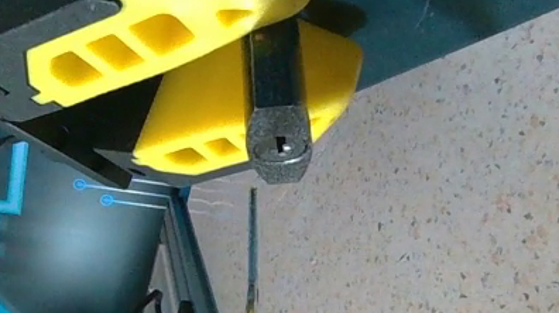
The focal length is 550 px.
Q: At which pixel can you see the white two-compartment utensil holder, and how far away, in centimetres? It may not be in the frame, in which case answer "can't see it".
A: can't see it
Q: If I'm looking through this camera, how far away is the speckled table located at 525,185, in centimetres? Just the number. It may not be in the frame, in which case answer "can't see it".
A: 19.0
